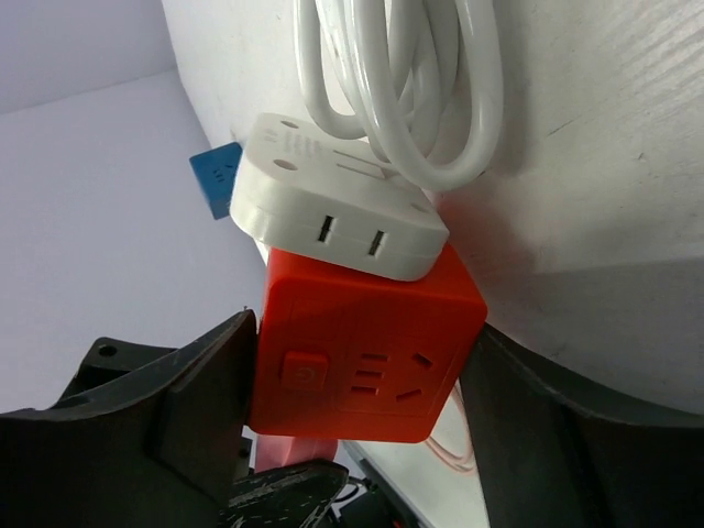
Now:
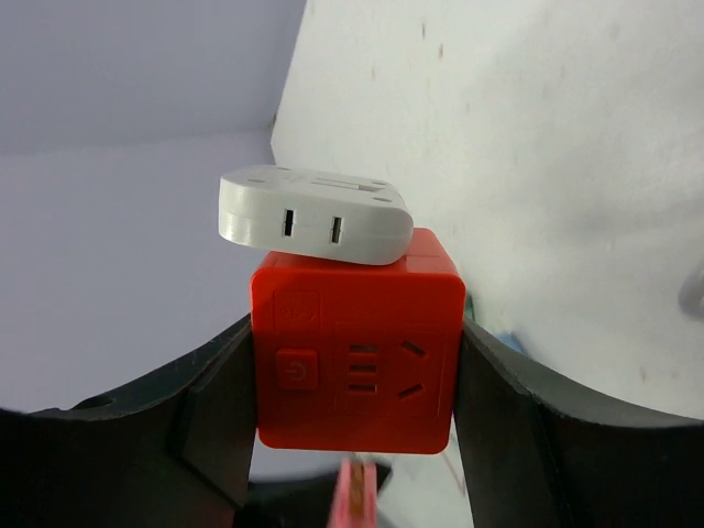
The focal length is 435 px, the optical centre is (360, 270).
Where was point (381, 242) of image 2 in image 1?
moved
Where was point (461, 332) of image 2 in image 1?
on the gripper
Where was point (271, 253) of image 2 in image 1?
moved
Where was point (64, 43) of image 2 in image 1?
out of view
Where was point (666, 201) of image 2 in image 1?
out of view
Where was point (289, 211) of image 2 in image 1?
moved
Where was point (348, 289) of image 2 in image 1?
moved
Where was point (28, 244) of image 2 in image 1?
out of view
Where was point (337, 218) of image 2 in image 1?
moved
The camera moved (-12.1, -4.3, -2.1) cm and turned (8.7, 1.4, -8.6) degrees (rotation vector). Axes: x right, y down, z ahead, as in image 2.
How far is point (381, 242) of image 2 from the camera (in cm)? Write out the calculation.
In image 1: it moved, so can't triangulate
Depth ≈ 11.4 cm
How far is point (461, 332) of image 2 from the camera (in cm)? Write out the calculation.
In image 1: it moves with the camera, so can't triangulate
Depth ≈ 12.1 cm
